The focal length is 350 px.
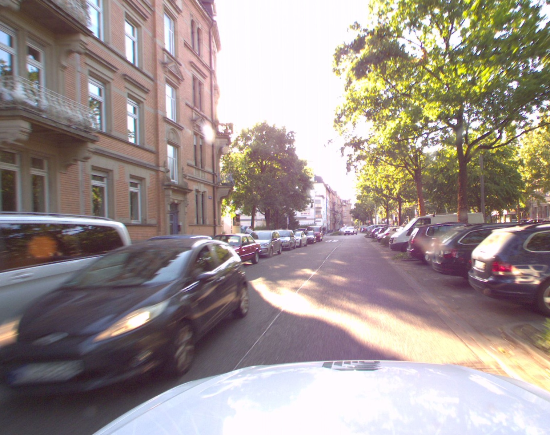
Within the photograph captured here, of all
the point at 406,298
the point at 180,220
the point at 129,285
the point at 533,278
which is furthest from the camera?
the point at 180,220

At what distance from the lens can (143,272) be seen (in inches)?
245

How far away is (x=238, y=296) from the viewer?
6170 millimetres

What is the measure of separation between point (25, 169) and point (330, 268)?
10045 mm

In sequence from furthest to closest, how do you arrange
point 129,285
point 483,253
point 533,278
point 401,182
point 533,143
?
1. point 533,143
2. point 401,182
3. point 483,253
4. point 533,278
5. point 129,285

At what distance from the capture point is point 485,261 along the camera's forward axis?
5.43 meters

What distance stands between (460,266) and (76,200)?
13.2 m

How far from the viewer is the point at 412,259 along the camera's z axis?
1427 cm

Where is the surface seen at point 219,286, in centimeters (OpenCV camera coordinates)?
(-73, 96, 520)

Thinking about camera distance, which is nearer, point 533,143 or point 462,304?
point 462,304

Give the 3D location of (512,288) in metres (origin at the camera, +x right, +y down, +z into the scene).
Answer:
(3.77, 1.11, 4.96)

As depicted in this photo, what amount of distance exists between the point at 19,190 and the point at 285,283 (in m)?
11.2

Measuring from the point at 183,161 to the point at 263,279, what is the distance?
1299 cm

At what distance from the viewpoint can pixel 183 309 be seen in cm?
424

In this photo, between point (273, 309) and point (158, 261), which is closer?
point (158, 261)

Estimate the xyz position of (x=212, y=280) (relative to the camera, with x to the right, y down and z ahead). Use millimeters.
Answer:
(-798, 863, 5111)

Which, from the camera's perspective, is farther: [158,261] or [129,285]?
[158,261]

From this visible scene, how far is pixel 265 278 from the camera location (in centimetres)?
1153

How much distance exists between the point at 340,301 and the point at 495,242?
126 inches

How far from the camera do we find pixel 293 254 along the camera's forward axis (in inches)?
824

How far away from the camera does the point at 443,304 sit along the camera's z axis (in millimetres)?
6313

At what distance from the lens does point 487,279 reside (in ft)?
17.1

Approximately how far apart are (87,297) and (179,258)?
8.23 ft
